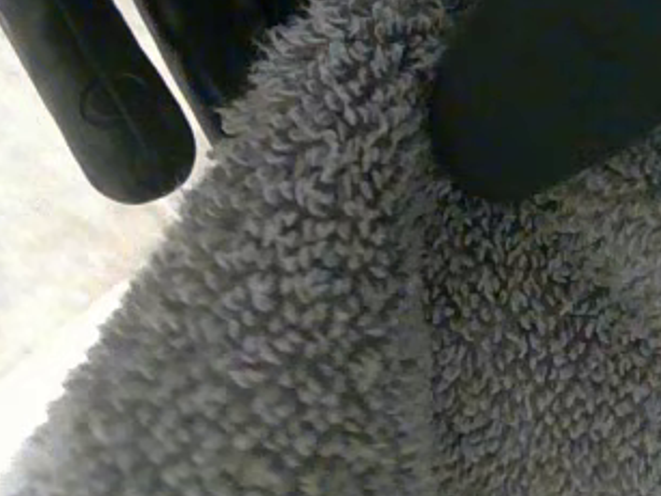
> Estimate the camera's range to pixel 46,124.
64.5 cm
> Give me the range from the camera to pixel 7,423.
59.7 cm
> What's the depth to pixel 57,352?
65.1 cm
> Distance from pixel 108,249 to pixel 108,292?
3.5 cm
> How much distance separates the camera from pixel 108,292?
68.9 cm
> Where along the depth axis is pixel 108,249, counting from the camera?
68.3 cm
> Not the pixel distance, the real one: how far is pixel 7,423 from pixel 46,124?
22.0 cm
